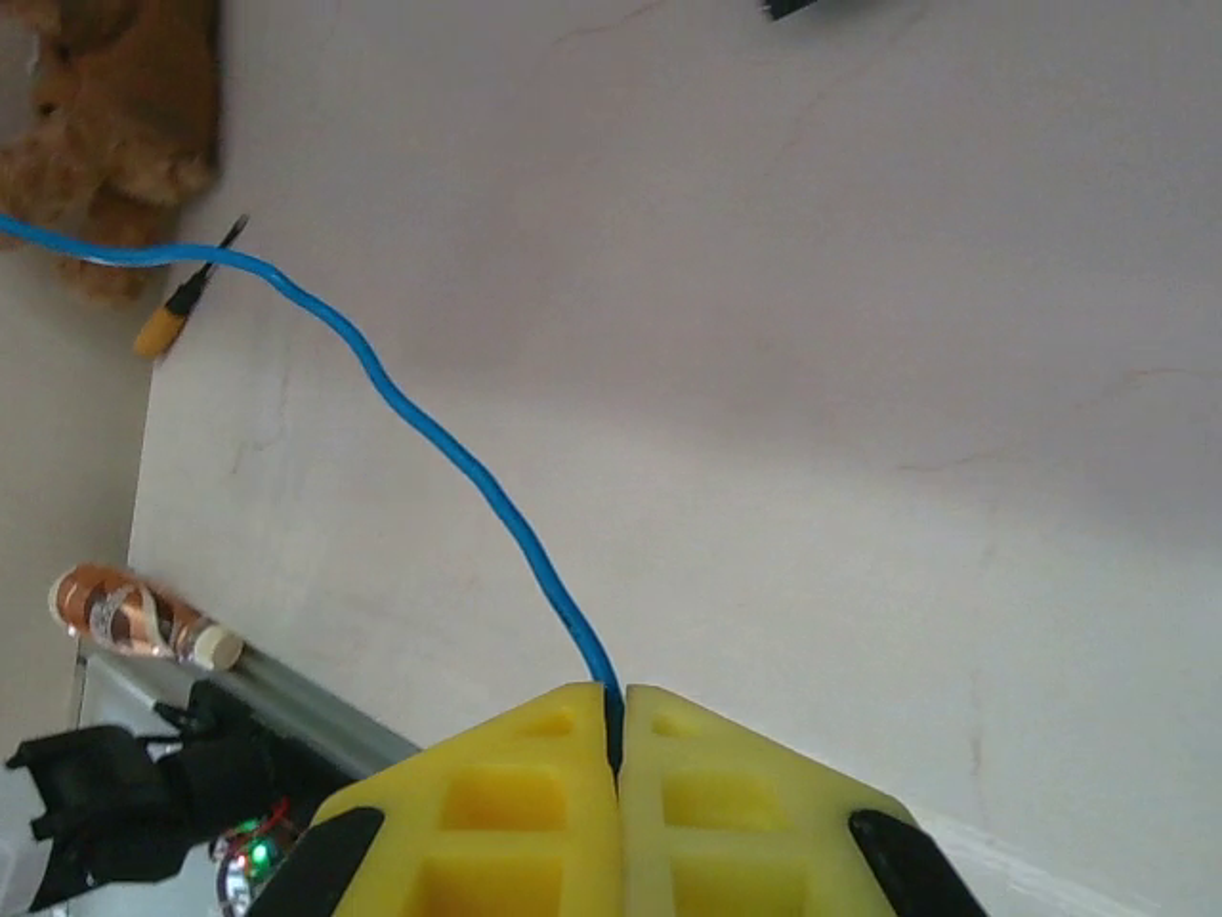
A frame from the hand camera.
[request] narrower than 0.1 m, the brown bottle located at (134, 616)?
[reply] yes
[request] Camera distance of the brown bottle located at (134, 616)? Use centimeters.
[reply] 57.1 cm
